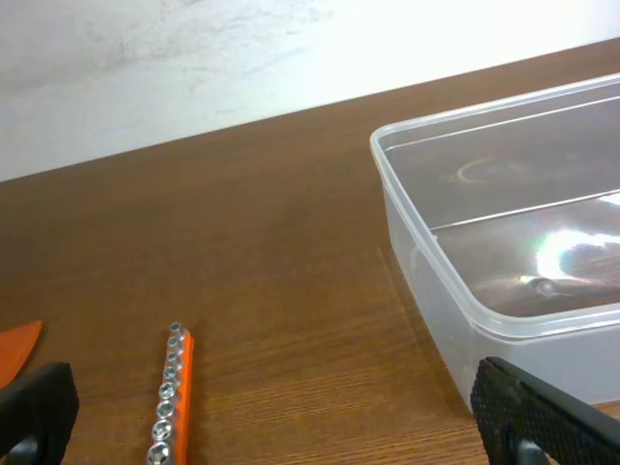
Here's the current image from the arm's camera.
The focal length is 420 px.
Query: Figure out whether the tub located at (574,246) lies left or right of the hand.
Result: right
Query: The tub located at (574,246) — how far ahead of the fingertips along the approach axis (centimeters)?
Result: 20 cm
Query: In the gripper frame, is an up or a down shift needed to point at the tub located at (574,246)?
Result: down
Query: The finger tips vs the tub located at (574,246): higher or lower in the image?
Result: lower
